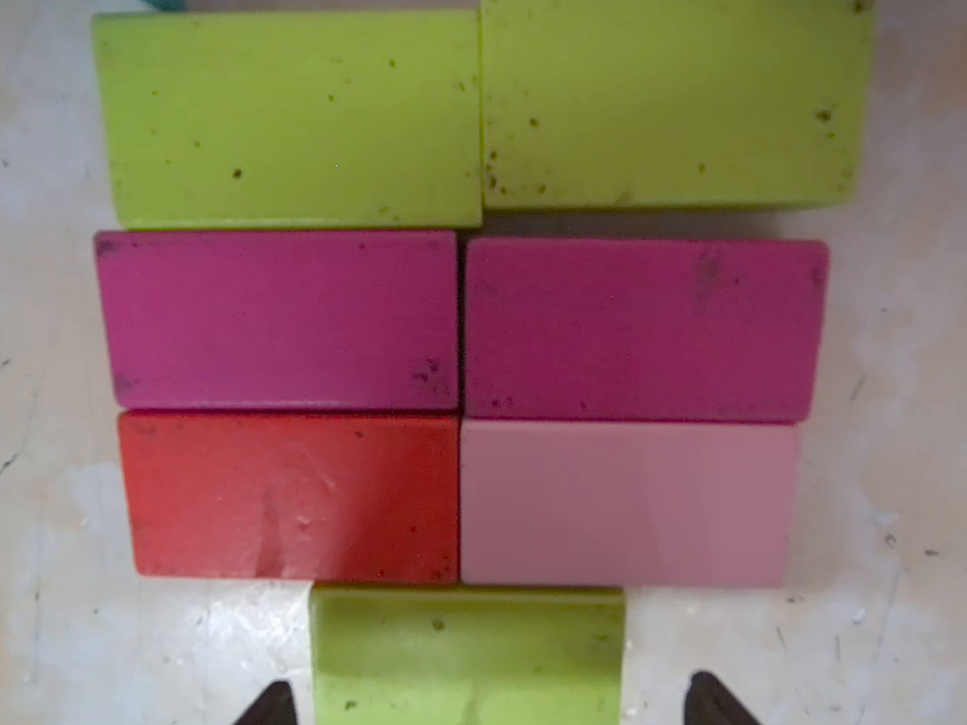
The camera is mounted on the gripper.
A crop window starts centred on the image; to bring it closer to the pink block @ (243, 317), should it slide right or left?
left
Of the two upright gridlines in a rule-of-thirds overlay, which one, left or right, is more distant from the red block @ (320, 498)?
right
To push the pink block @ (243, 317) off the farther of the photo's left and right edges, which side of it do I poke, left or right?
left
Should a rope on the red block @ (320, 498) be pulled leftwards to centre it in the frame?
no
